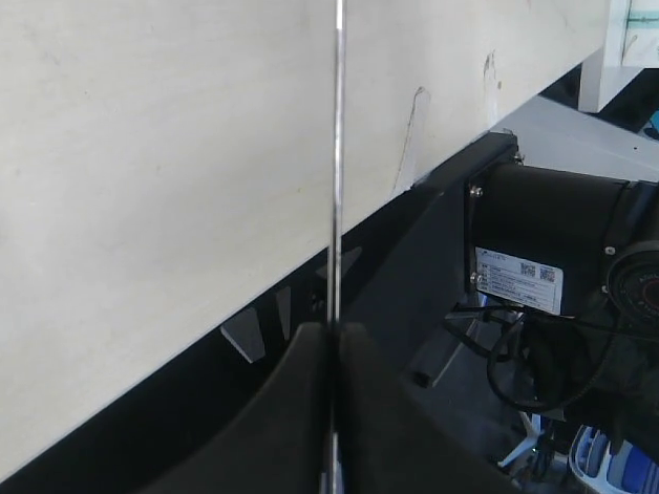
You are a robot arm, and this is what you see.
1. Tell me which of the spot at pixel (x=165, y=131) and the spot at pixel (x=569, y=127) is more distant from the lens. Reply in plain English.
Of the spot at pixel (x=165, y=131) and the spot at pixel (x=569, y=127), the one sitting further away is the spot at pixel (x=569, y=127).
2. The spot at pixel (x=147, y=336) or the spot at pixel (x=482, y=385), which one's closer? Reply in plain English.
The spot at pixel (x=482, y=385) and the spot at pixel (x=147, y=336) differ in depth, and the closer of them is the spot at pixel (x=147, y=336).
3. Camera-to-spot at pixel (x=211, y=46) range, in m? Roughly is fine. Reply in plain English.
The z-distance from the camera to the spot at pixel (x=211, y=46) is 0.20 meters.
4. How far away does the spot at pixel (x=458, y=355) sit from the point where this was shot, in m? Roughly is fine. Reply in plain English.
The spot at pixel (x=458, y=355) lies at roughly 2.40 meters from the camera.
5. Range to the spot at pixel (x=449, y=67), in m? Roughly is fine. Reply in plain English.
The depth of the spot at pixel (x=449, y=67) is 0.34 meters.
